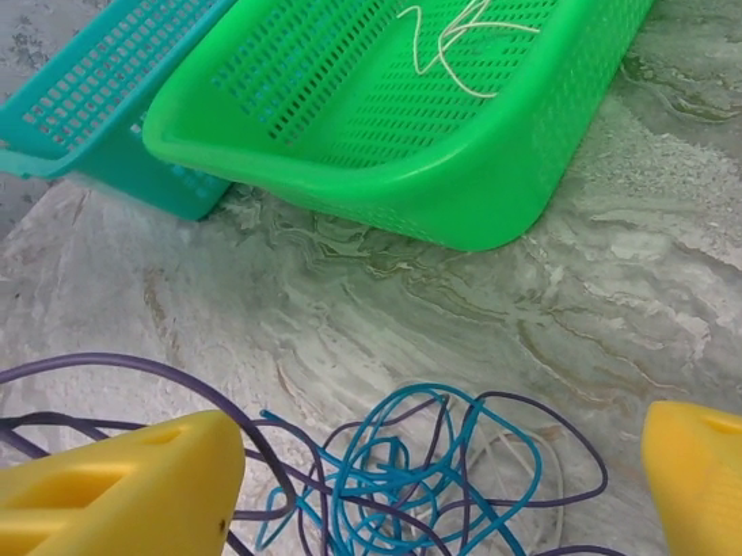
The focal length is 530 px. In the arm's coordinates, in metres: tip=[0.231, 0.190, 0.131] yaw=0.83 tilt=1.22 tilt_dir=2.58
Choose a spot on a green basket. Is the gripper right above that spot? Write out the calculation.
Green basket: at (303, 102)
Spot straight below the gripper: (601, 554)
Offset right in the image ≈ -0.141 m
Offset up in the image ≈ 0.289 m
Image right, in the arm's axes = (cos(yaw), sin(yaw)) = (cos(0.83), sin(0.83)) = (0.675, 0.738)
Image up, in the arm's axes = (-sin(yaw), cos(yaw)) = (-0.738, 0.675)
Move = offset right × image right + offset up × image up = -0.141 × (0.675, 0.738) + 0.289 × (-0.738, 0.675) = (-0.308, 0.091) m
New position = tip + move = (0.231, 0.190) + (-0.308, 0.091) = (-0.077, 0.281) m
Distance to move = √((-0.308)² + 0.091²) = 0.321 m
Lined up (within 0.02 m)? 0.321 ≥ 0.02, so no
